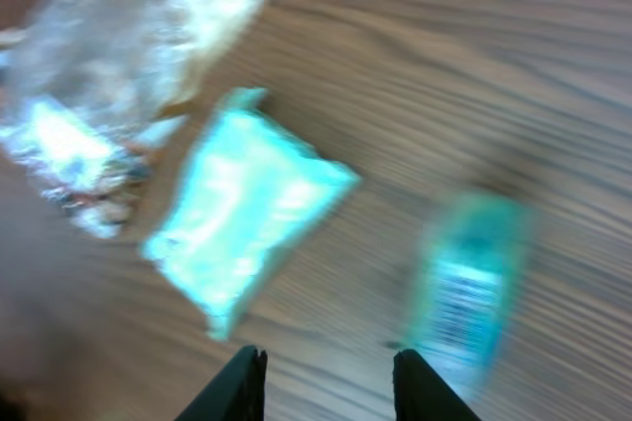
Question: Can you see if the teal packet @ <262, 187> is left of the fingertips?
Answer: Yes

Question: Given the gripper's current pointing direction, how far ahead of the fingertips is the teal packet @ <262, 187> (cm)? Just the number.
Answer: 11.5

